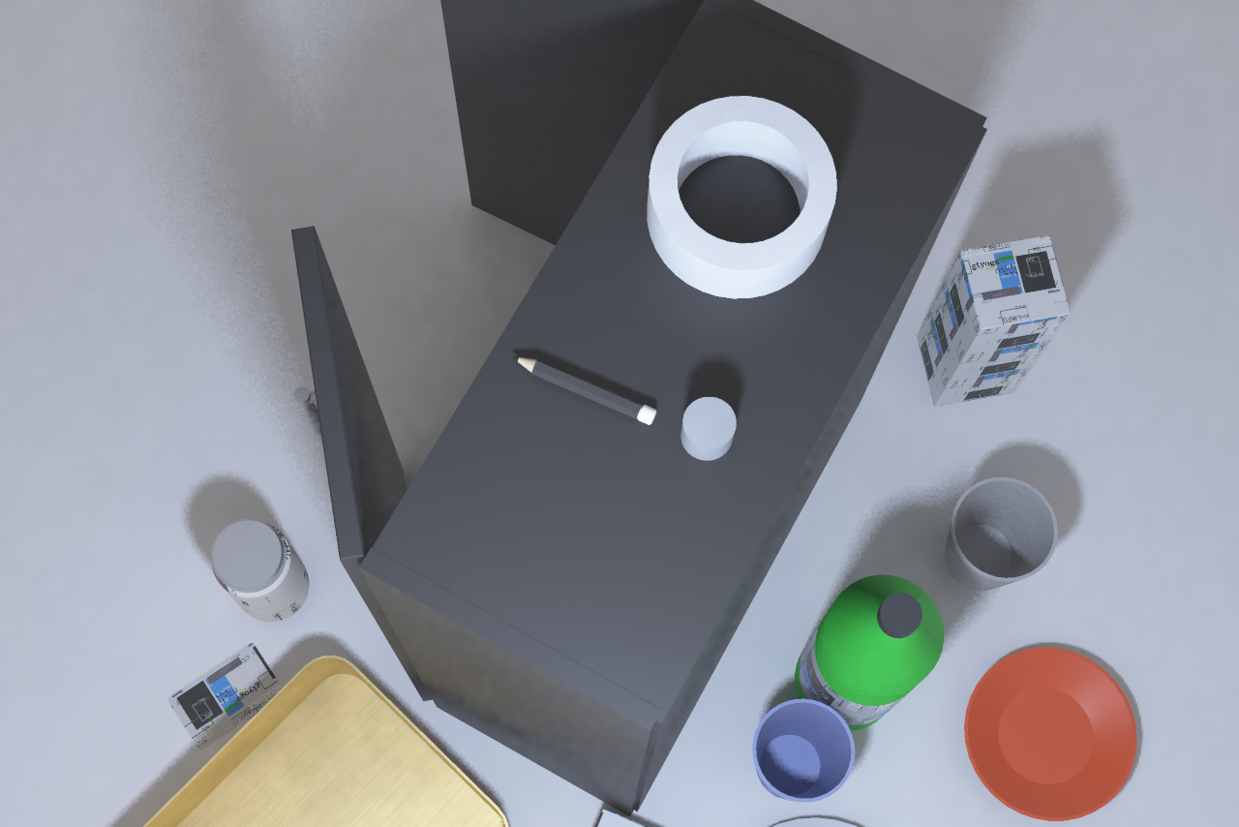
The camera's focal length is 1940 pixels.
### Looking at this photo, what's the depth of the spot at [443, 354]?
1.75 m

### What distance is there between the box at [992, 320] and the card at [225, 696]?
0.72 m

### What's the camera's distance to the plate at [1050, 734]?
1.65 m

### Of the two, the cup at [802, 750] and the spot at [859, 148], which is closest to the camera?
the spot at [859, 148]

